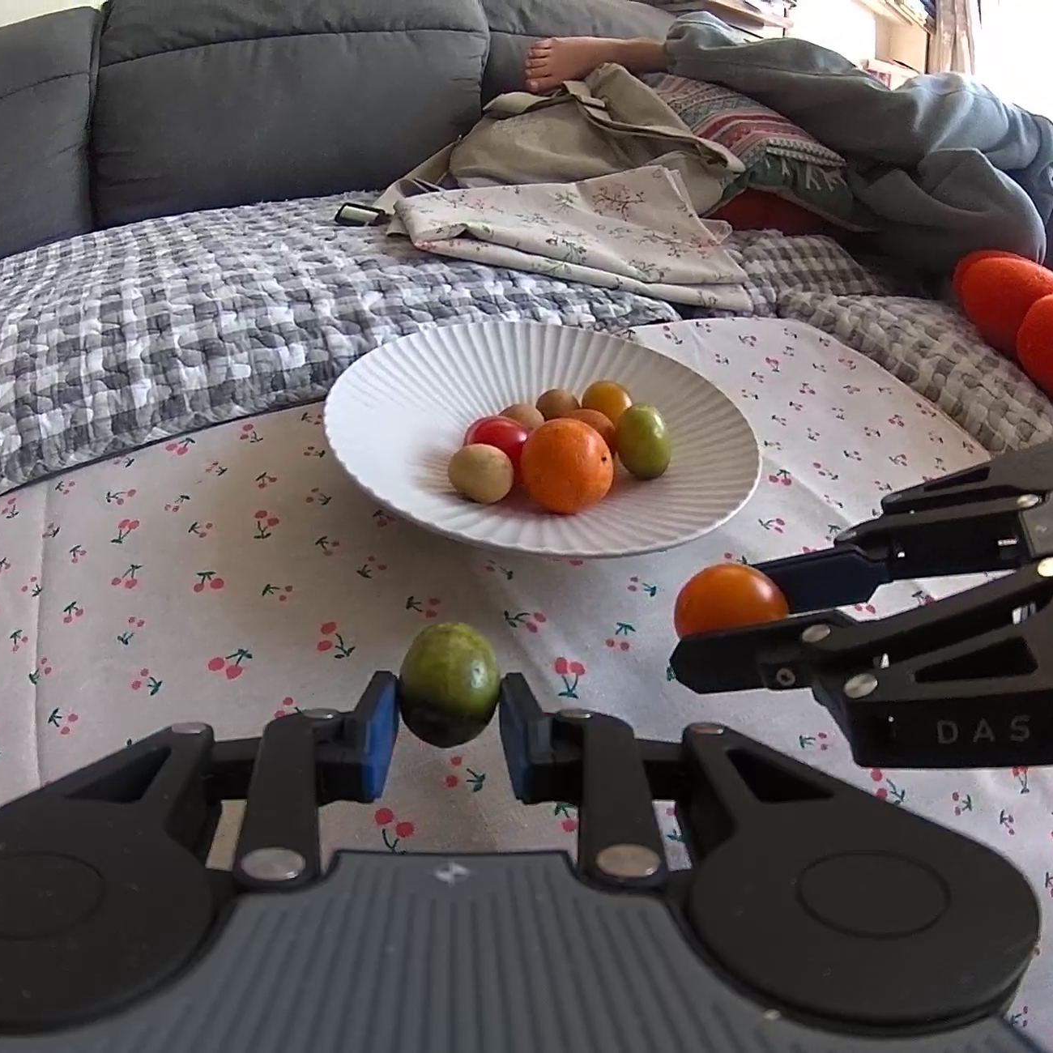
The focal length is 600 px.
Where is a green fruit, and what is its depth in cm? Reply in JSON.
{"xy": [450, 685], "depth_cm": 14.2}
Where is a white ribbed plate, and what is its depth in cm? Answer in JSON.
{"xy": [709, 422], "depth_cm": 29.6}
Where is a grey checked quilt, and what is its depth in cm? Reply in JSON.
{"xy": [134, 309], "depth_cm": 34.1}
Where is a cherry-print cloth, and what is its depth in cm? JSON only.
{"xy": [134, 584], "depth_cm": 24.9}
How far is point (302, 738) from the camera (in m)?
0.093
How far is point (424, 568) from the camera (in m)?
0.257
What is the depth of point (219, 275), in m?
0.379
